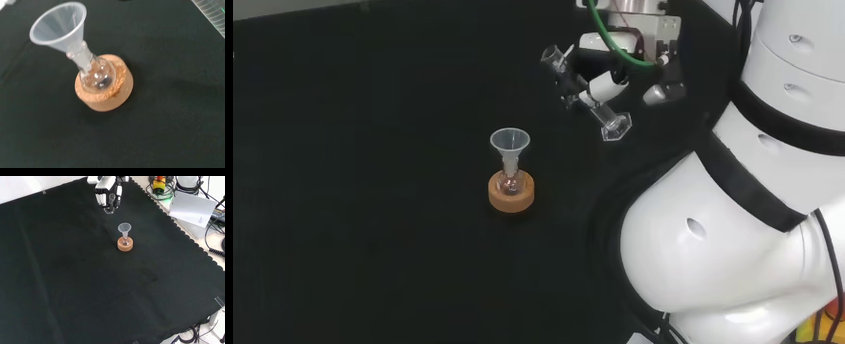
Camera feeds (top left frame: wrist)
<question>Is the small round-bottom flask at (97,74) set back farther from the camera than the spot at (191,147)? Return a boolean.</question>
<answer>true</answer>
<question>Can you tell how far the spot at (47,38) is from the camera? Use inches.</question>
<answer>9.2</answer>
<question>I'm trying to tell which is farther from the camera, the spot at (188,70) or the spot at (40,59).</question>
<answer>spot at (40,59)</answer>
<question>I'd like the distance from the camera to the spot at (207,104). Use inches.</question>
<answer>9.8</answer>
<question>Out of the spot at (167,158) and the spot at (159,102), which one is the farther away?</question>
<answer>spot at (159,102)</answer>
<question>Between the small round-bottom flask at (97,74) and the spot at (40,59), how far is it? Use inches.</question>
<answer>7.8</answer>
